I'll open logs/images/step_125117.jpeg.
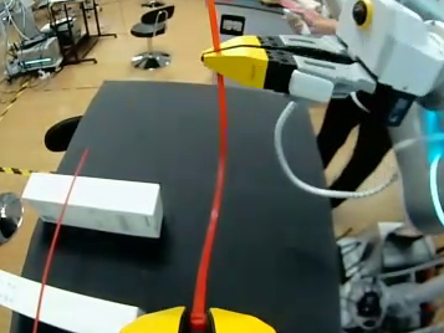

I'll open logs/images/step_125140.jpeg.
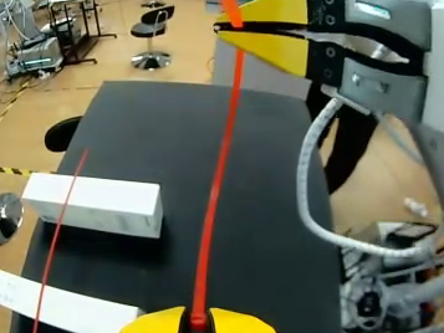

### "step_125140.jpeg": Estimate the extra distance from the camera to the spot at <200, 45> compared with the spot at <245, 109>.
It's 1871 millimeters deeper.

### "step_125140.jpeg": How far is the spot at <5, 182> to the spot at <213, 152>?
Close to 1636 millimeters.

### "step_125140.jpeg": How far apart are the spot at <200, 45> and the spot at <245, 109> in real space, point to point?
They're about 2217 millimeters apart.

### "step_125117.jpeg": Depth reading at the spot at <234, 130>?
724 millimeters from the camera.

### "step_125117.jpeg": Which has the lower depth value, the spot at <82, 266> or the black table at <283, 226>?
The spot at <82, 266> is nearer the lens.

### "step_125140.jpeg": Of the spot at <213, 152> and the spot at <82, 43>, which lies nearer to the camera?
Going with the spot at <213, 152>.

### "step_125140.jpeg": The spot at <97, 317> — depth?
It's roughly 306 millimeters from the lens.

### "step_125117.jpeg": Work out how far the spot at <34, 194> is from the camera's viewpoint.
That's 413 millimeters.

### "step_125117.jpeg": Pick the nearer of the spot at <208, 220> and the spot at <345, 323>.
Looks like the spot at <208, 220>.

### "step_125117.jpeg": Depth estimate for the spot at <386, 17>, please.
135 millimeters, roughly.

